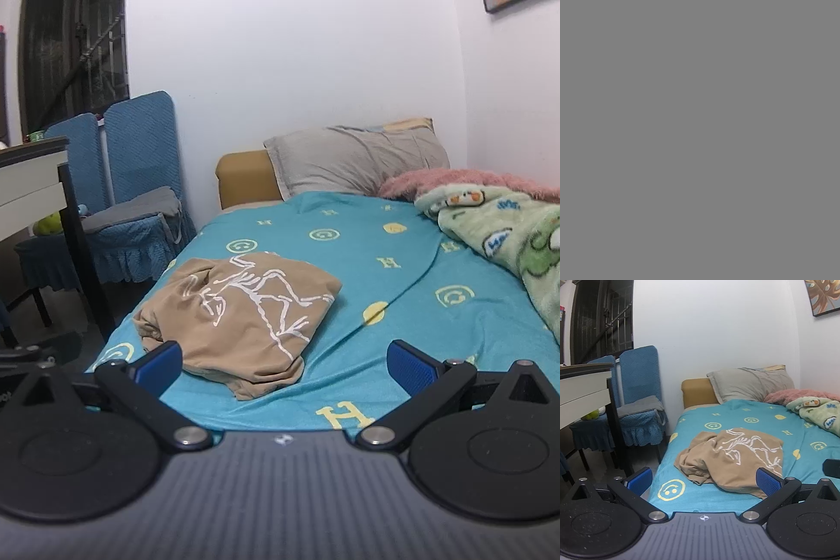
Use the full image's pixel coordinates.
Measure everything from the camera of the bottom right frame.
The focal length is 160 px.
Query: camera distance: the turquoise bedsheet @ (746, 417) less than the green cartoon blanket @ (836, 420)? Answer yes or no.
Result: no
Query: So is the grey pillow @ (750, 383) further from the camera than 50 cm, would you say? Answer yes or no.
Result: yes
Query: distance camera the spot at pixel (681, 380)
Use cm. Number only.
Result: 134.4
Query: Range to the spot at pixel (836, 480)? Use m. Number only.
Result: 0.295
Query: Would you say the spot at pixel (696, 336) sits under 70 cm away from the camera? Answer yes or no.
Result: no
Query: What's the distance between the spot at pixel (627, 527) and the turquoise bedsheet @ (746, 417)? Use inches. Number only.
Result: 32.0
